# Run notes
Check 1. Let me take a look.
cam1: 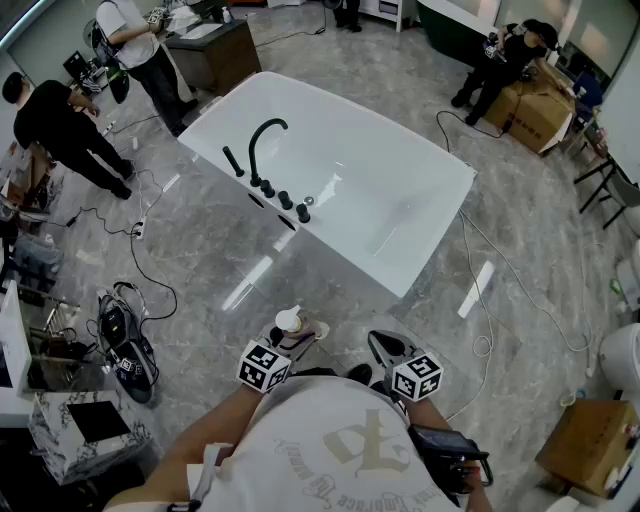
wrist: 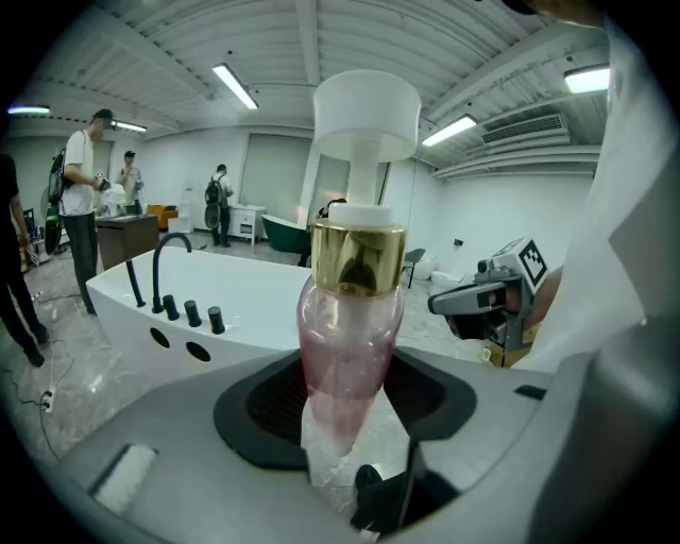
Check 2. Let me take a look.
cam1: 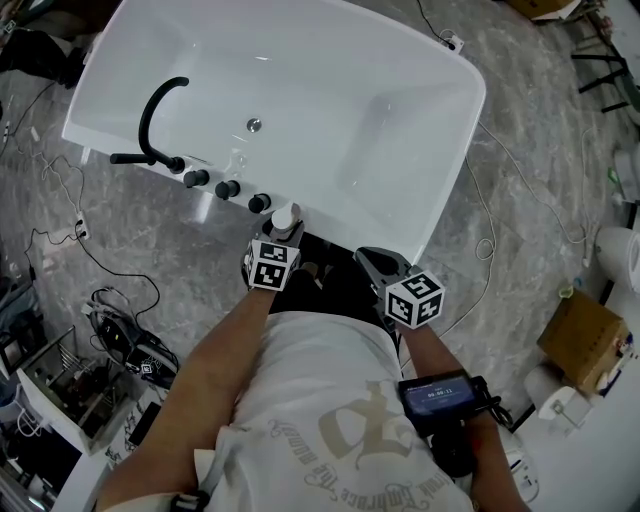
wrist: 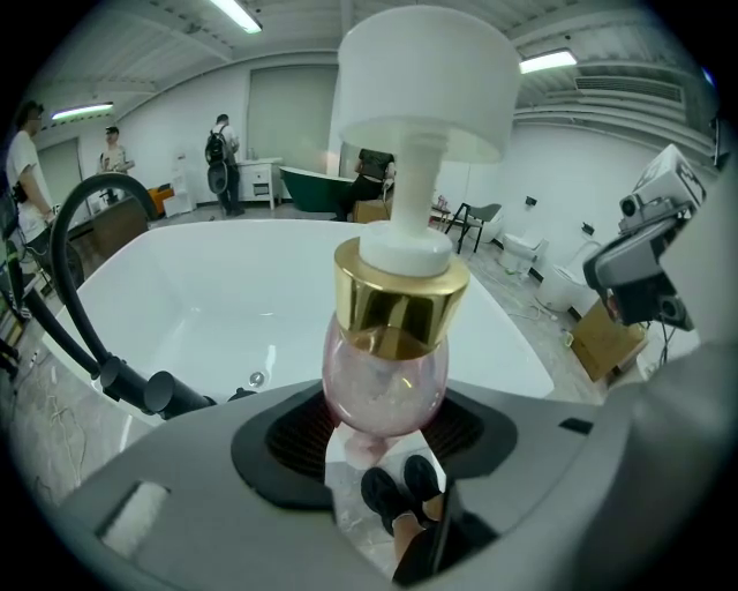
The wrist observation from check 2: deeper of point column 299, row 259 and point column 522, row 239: Point column 522, row 239
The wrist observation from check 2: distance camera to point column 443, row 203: 8 feet
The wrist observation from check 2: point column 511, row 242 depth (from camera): 6 feet
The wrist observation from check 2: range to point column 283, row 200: 9 feet
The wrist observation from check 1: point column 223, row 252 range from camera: 8 feet
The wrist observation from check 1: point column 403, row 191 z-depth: 12 feet
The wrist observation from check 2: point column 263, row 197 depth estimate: 8 feet
